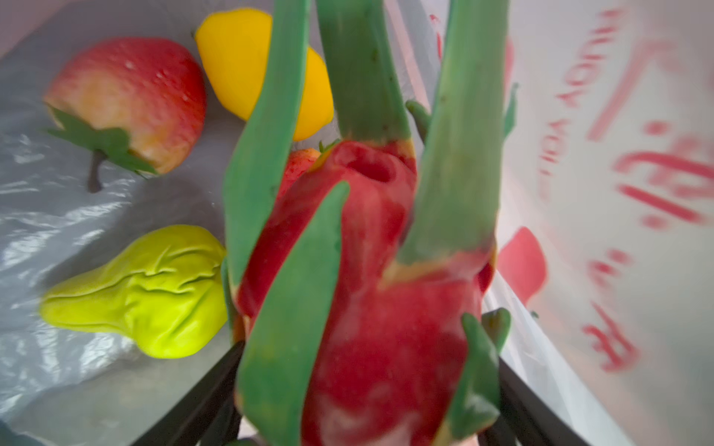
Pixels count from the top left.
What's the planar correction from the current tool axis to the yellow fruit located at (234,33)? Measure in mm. 65 to the left, then 111 up
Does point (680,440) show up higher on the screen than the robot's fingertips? no
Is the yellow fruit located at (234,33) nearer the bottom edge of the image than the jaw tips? no
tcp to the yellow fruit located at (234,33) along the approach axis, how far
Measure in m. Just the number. 0.10
